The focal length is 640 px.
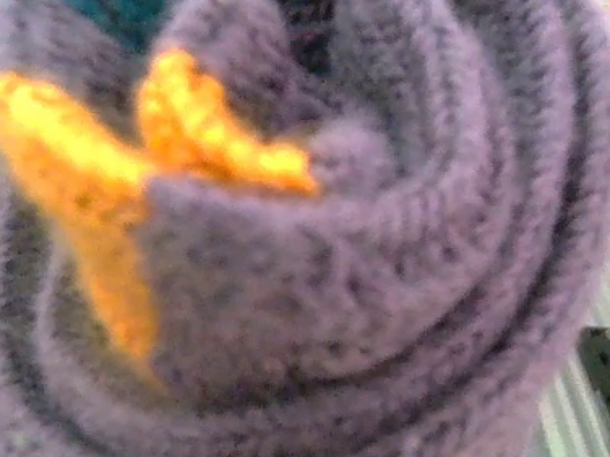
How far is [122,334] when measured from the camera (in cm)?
5.2

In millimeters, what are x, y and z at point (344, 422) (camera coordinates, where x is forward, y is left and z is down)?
(49, -3, 15)

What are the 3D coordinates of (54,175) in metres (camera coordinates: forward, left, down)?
(0.049, 0.019, -0.004)

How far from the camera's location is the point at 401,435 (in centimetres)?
4.9

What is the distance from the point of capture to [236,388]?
0.05 metres

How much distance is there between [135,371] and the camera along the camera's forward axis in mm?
52

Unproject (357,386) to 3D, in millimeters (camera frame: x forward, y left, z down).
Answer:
(50, -4, 13)

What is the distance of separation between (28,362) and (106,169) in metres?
0.02

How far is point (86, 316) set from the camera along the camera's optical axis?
0.05 m

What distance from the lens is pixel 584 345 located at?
1.761 ft

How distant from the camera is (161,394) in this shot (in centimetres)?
5.1

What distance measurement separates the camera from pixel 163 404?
0.05m

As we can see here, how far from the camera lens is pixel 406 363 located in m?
0.05
